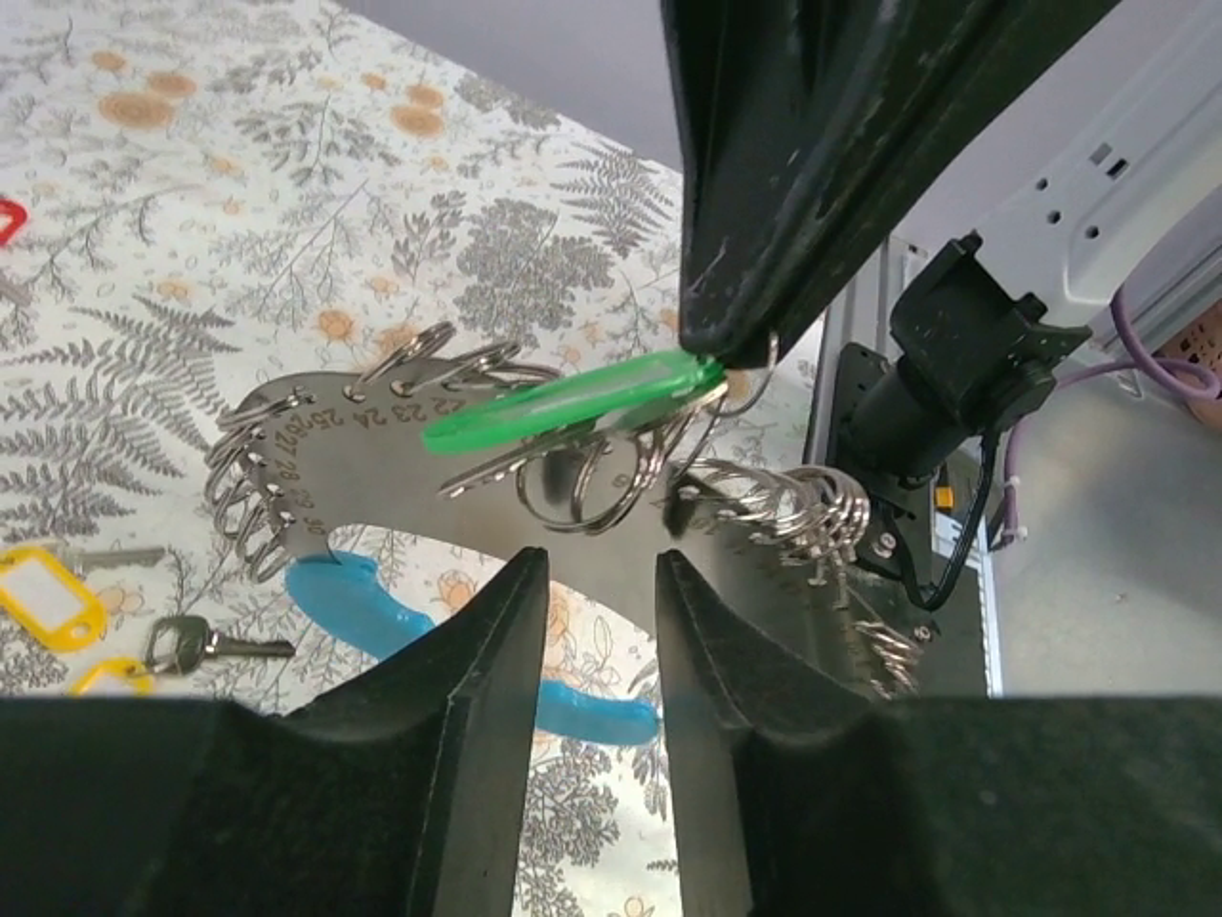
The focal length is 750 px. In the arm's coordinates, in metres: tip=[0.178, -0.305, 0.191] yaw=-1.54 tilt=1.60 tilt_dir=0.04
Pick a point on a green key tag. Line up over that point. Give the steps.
Green key tag: at (673, 373)
Spot straight below the gripper: (596, 561)
Gap right in the picture ~ -0.004 m
Gap up in the picture ~ 0.000 m
Picture right, in the arm's axes = (cos(yaw), sin(yaw)) = (cos(-1.54), sin(-1.54)) = (0.031, -1.000)
Picture up, in the arm's axes = (-sin(yaw), cos(yaw)) = (1.000, 0.031)
Move = gap right * picture right + gap up * picture up = -0.004 * (0.031, -1.000) + 0.000 * (1.000, 0.031) = (0.000, 0.004) m
Target = tip + move = (0.178, -0.305) + (0.000, 0.004) = (0.178, -0.301) m
Distance to move = sqrt(0.000**2 + 0.004**2) = 0.004 m
Lined up before moving (within 0.02 m)? 0.004 < 0.02, so yes
